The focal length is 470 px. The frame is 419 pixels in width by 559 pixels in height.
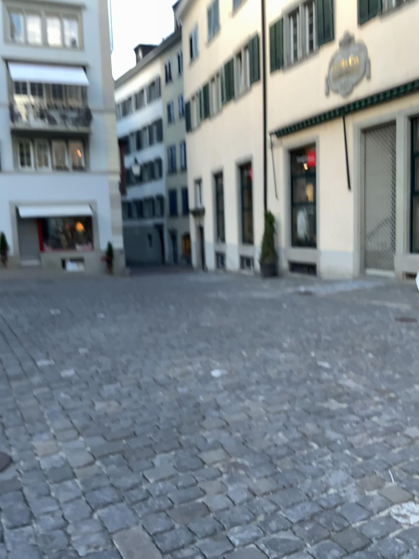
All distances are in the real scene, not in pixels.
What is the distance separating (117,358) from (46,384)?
81cm

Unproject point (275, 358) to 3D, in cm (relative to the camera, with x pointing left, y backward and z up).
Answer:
(-63, -445, -80)

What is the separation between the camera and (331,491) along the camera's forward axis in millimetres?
2236

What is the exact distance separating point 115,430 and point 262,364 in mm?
1714

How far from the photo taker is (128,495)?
2.23 m

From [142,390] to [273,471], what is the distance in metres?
1.47

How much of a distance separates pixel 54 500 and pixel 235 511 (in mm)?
852

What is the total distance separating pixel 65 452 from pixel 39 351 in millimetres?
2242

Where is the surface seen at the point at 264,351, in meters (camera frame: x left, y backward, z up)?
(-0.55, -4.66, -0.77)

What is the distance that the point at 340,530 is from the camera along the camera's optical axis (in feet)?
6.42

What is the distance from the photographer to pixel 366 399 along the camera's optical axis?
11.1 feet

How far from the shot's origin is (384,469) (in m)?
2.42

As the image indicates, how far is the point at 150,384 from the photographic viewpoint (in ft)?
12.4

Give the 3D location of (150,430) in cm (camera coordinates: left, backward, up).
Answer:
(36, -293, -98)

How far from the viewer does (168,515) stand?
207cm

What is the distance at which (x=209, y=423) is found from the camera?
3.02m

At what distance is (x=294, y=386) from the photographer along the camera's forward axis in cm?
370
